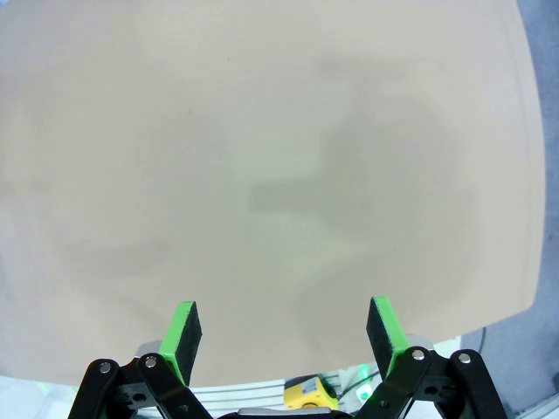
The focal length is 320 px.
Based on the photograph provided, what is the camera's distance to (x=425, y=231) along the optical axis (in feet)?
1.01

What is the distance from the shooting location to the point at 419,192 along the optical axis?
29.6 centimetres

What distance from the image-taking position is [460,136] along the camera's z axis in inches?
10.87

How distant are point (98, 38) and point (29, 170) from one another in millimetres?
180

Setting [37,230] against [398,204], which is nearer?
[398,204]

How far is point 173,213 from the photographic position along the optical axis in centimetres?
31.0

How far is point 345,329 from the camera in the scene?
34.9 centimetres

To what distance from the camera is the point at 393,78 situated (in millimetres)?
263

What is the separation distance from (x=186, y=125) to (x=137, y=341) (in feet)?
0.93

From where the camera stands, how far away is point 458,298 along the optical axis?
33.4 centimetres

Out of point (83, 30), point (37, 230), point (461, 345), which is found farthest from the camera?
point (461, 345)

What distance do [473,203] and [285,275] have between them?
0.719 feet

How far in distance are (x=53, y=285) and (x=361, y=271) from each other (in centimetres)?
39.6

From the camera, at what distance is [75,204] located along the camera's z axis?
1.018 feet

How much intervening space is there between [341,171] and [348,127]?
4.2cm

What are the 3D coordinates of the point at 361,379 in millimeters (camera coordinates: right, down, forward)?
(151, 300, 518)

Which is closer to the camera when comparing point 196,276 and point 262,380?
point 196,276

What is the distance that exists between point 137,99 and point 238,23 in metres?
0.12

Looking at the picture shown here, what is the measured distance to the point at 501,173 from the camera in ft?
0.94

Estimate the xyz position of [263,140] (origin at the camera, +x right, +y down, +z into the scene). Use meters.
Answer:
(-0.015, -0.071, 0.285)

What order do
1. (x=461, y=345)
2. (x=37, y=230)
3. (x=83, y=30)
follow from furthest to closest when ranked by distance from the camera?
(x=461, y=345) → (x=37, y=230) → (x=83, y=30)

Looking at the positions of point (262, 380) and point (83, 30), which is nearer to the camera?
point (83, 30)

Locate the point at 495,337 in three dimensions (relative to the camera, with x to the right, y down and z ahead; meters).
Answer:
(1.230, 0.686, 1.410)
